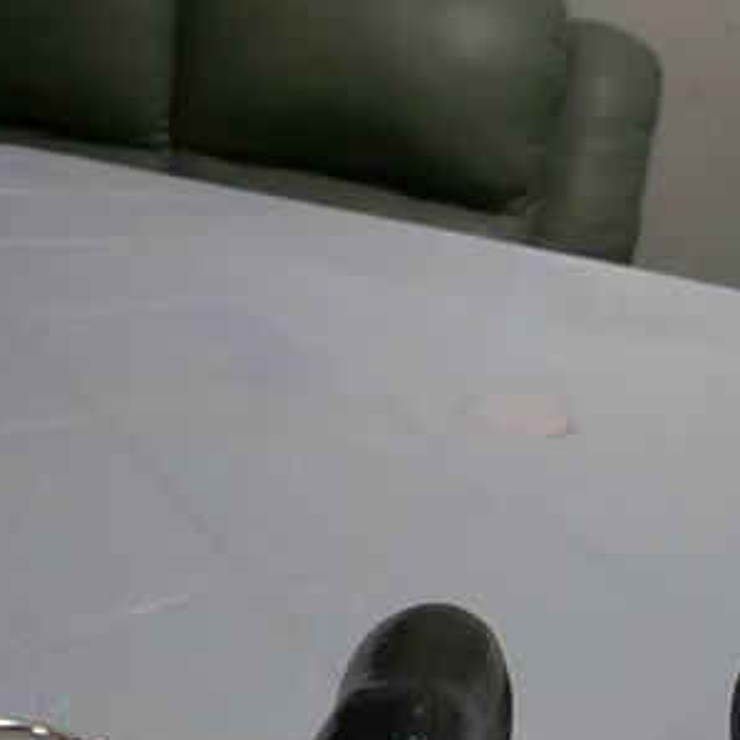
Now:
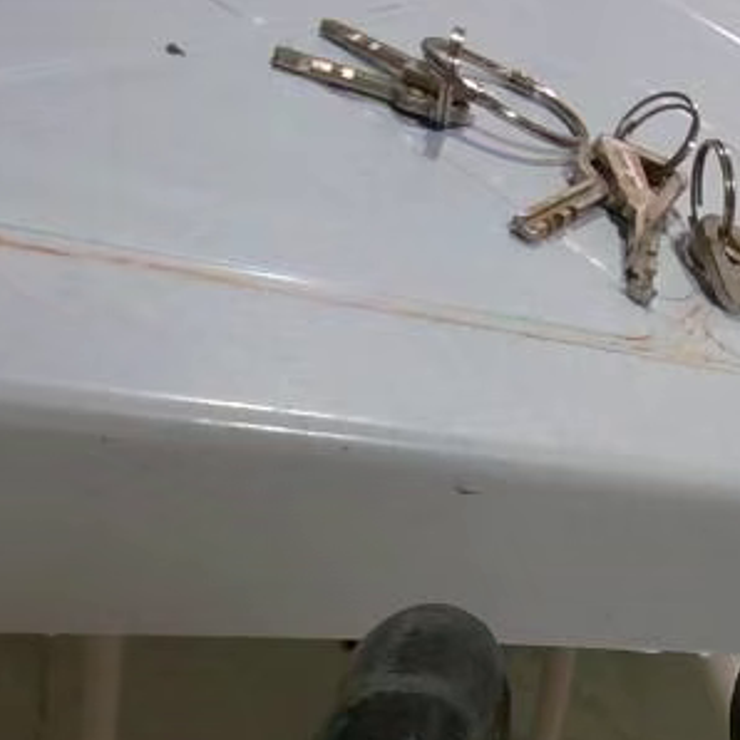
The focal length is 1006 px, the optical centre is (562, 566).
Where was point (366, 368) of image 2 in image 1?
out of view
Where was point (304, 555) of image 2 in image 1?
out of view
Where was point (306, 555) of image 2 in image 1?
out of view
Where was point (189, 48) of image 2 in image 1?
out of view
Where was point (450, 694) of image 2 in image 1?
on the gripper
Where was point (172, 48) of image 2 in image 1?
out of view
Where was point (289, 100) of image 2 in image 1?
out of view
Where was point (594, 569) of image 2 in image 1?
out of view
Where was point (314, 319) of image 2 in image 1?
out of view
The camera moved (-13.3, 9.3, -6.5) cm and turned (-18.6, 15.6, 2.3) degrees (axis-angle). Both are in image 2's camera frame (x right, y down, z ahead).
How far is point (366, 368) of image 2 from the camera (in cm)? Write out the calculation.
In image 1: out of view, so can't triangulate
Estimated depth ≈ 14.4 cm
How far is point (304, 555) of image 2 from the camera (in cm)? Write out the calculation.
In image 1: out of view, so can't triangulate
Estimated depth ≈ 14.2 cm
